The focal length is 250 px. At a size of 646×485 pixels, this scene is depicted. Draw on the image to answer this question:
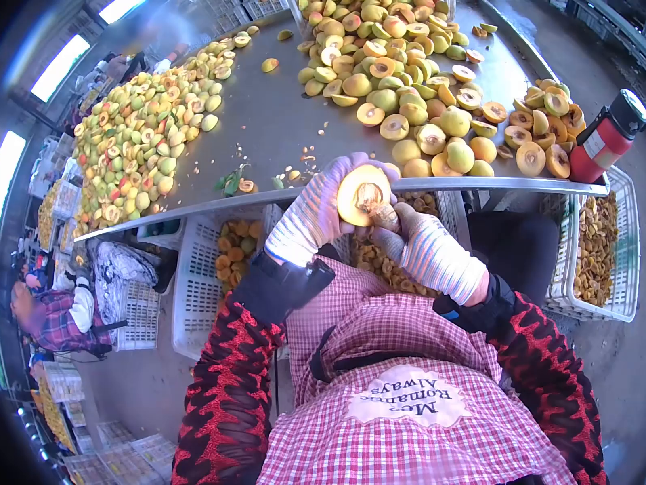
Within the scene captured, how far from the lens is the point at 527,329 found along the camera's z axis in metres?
0.188

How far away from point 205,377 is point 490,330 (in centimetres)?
31.6

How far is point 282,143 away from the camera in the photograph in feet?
1.890

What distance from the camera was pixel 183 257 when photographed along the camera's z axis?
2.545 ft

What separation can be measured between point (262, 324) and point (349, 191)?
0.575ft

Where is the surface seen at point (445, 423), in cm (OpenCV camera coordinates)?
(9.2, 14.4, 14.0)

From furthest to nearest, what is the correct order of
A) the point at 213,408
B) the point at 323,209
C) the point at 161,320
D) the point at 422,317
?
the point at 161,320 > the point at 422,317 > the point at 323,209 > the point at 213,408

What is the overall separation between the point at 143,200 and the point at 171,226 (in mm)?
179

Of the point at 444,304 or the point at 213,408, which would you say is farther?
the point at 444,304

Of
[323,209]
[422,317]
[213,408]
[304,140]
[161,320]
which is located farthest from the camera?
[161,320]

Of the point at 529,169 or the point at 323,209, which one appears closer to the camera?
the point at 323,209

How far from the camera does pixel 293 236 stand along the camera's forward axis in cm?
26.5

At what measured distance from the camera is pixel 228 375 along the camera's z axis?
226 mm

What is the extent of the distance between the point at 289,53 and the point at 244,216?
62.2cm

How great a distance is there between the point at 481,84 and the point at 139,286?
1.570 meters

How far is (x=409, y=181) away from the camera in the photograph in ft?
1.308

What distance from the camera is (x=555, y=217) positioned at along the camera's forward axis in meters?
0.563

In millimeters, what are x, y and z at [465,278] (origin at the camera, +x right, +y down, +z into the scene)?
(141, 36, 217)

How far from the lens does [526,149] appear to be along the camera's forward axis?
13.52 inches

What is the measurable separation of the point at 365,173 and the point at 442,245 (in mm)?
113

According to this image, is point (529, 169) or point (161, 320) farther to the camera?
point (161, 320)

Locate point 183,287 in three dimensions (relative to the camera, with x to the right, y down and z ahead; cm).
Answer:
(-49.1, 14.8, 75.8)

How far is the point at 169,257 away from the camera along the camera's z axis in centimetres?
110.5
